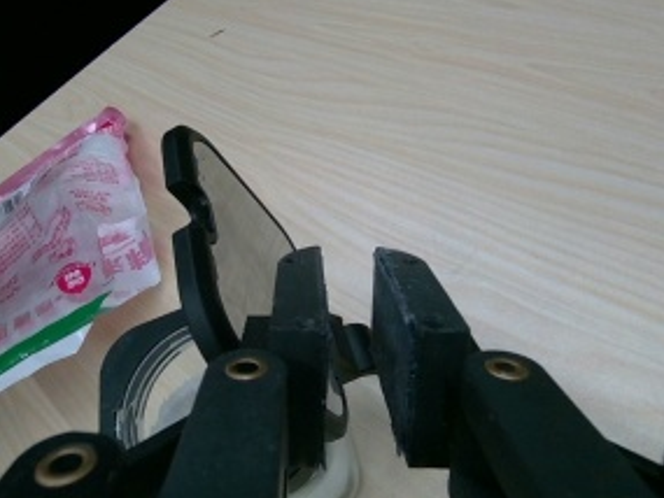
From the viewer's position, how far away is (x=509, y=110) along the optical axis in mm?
320

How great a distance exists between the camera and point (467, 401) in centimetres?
7.0

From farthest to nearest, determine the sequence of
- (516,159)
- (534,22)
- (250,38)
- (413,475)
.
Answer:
(250,38) > (534,22) > (516,159) > (413,475)

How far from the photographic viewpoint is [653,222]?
25.5 cm

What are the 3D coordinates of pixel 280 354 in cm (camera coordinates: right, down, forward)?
(-0.8, 1.6, 7.6)

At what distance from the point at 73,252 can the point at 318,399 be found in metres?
0.257

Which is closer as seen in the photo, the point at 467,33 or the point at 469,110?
the point at 469,110

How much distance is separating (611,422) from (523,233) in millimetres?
99

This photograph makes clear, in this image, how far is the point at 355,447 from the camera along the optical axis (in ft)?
0.734

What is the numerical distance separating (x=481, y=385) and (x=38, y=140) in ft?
1.541

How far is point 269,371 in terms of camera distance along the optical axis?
2.77 inches

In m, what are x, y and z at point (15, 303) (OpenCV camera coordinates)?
(-0.176, 0.030, 0.269)

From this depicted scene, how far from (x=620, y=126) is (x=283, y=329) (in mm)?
287

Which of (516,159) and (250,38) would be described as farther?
(250,38)

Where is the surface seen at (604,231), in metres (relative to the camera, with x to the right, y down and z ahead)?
(0.135, -0.009, 0.258)

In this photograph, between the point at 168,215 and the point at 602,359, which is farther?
the point at 168,215

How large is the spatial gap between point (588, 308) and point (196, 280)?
205 mm

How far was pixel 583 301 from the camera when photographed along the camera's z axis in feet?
0.789

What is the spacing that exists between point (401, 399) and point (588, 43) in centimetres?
33.7

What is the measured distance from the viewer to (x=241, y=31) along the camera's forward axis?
45.0 centimetres

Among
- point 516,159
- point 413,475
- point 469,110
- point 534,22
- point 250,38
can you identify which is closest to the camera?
point 413,475

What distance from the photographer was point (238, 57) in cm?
42.7

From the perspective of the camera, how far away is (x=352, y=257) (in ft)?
0.932
